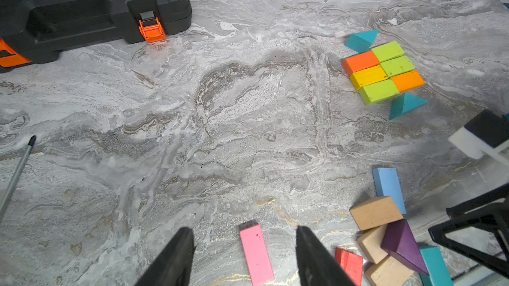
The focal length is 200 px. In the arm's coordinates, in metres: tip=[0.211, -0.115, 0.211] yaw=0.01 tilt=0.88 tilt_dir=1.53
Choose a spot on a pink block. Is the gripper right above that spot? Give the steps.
Pink block: pixel (253, 238)
Spot straight below the gripper: (237, 224)
Error right in the image ≈ 0.021 m
Error up in the image ≈ -0.015 m
Image right, in the arm's axes = (cos(yaw), sin(yaw)) = (cos(0.01), sin(0.01)) = (1.000, 0.010)
Image up, in the arm's axes = (-sin(yaw), cos(yaw)) = (-0.010, 1.000)
Move = error right × image right + error up × image up = 0.021 × (1.000, 0.010) + (-0.015) × (-0.010, 1.000) = (0.021, -0.015) m
Target = tip + move = (0.211, -0.115) + (0.021, -0.015) = (0.232, -0.130) m
Length of the move = √(0.021² + (-0.015)²) = 0.026 m
Lined up (within 0.02 m)? 0.026 ≥ 0.02, so no
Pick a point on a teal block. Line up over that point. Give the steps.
Teal block: pixel (407, 102)
Spot straight below the gripper: (237, 224)
Error right in the image ≈ 0.275 m
Error up in the image ≈ 0.170 m
Image right, in the arm's axes = (cos(yaw), sin(yaw)) = (cos(0.01), sin(0.01)) = (1.000, 0.010)
Image up, in the arm's axes = (-sin(yaw), cos(yaw)) = (-0.010, 1.000)
Move = error right × image right + error up × image up = 0.275 × (1.000, 0.010) + 0.170 × (-0.010, 1.000) = (0.273, 0.173) m
Target = tip + move = (0.211, -0.115) + (0.273, 0.173) = (0.484, 0.058) m
Length of the move = √(0.273² + 0.173²) = 0.323 m
Lined up before the move (within 0.02 m)? 0.323 ≥ 0.02, so no
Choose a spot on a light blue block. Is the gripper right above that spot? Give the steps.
Light blue block: pixel (387, 182)
Spot straight below the gripper: (237, 224)
Error right in the image ≈ 0.219 m
Error up in the image ≈ 0.053 m
Image right, in the arm's axes = (cos(yaw), sin(yaw)) = (cos(0.01), sin(0.01)) = (1.000, 0.010)
Image up, in the arm's axes = (-sin(yaw), cos(yaw)) = (-0.010, 1.000)
Move = error right × image right + error up × image up = 0.219 × (1.000, 0.010) + 0.053 × (-0.010, 1.000) = (0.218, 0.055) m
Target = tip + move = (0.211, -0.115) + (0.218, 0.055) = (0.429, -0.060) m
Length of the move = √(0.218² + 0.055²) = 0.225 m
Lined up (within 0.02 m)? 0.225 ≥ 0.02, so no
